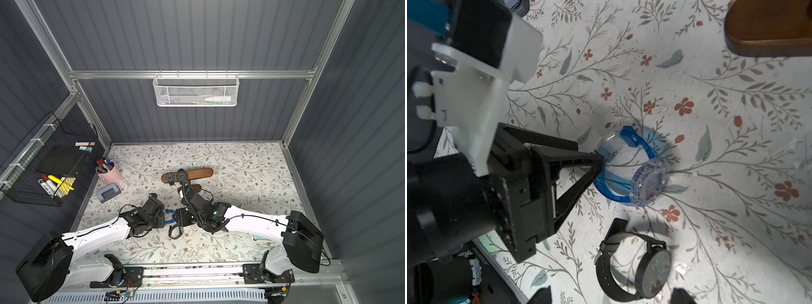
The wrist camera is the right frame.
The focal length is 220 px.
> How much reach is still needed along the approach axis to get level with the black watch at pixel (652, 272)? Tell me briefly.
Approximately 6.2 centimeters.
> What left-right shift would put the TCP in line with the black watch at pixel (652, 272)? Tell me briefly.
Probably 3.0 centimeters right.
